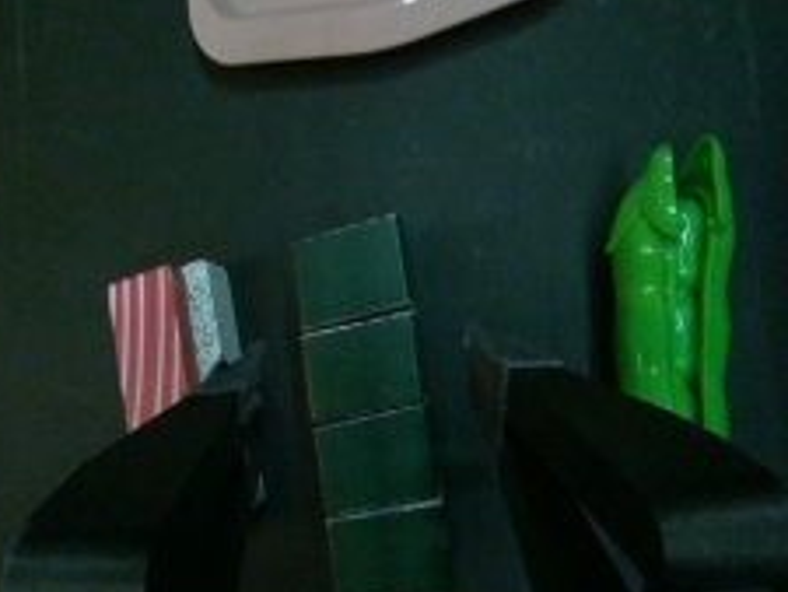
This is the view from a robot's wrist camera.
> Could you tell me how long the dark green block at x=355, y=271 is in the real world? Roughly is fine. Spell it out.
four centimetres
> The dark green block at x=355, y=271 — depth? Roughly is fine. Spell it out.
nineteen centimetres
